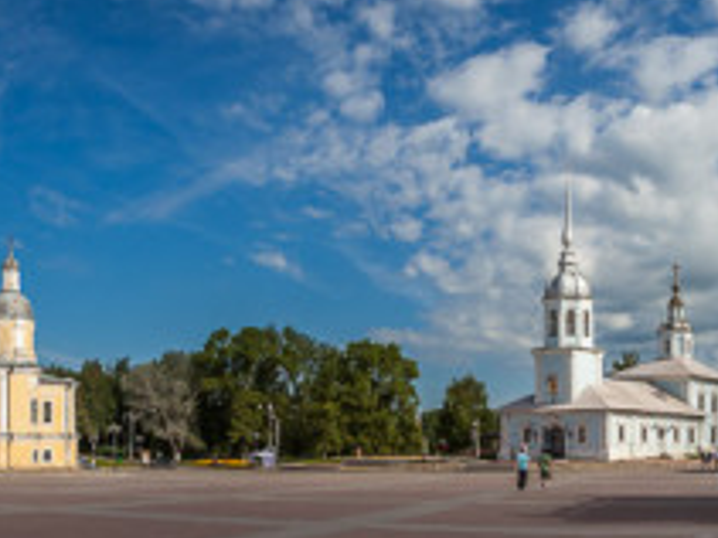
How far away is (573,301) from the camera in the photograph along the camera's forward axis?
8613cm

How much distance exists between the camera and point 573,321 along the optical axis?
86142 mm

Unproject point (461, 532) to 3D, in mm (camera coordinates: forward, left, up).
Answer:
(20564, -1765, -4850)

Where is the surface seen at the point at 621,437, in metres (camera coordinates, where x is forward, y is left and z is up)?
(84.27, -17.92, -12.34)

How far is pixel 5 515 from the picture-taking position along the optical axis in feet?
75.2

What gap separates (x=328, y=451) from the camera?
7915cm

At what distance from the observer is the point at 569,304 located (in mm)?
86040

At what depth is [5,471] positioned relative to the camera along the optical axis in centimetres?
5799

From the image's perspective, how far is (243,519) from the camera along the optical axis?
22.8 meters

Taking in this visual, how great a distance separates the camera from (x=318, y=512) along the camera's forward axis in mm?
25338

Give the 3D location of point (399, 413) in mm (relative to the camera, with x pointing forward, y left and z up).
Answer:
(81967, -2649, -10695)

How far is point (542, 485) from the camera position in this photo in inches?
1631
